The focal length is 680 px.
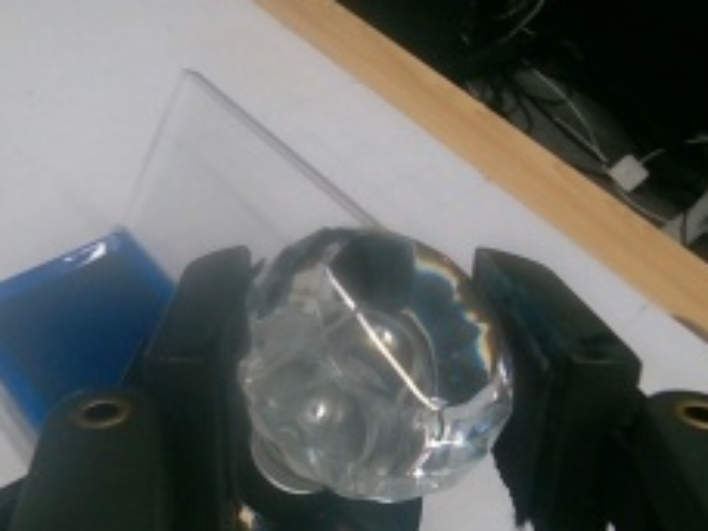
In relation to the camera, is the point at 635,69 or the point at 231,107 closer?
the point at 231,107

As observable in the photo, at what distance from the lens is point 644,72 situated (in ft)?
5.900

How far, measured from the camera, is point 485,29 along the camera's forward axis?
6.055 ft

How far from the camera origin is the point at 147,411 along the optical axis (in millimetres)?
71

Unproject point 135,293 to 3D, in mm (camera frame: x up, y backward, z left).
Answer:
(-12, -290, 96)

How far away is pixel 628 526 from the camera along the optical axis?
7.5 cm

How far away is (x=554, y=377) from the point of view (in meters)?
0.079

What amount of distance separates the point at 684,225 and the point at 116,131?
156.8 cm

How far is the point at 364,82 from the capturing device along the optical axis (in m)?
0.517

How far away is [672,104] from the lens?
1745mm

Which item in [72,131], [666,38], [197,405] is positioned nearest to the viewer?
[197,405]

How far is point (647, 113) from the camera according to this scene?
5.928 feet

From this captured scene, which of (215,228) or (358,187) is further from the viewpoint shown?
(358,187)

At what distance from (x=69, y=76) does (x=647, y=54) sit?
170.0 centimetres

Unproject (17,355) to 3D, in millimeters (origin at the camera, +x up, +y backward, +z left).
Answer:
(-35, -255, 133)

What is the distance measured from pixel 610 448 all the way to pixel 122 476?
0.177 feet

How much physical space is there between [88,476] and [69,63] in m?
0.414

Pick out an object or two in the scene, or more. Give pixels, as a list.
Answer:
- clear faceted knob [371,364]
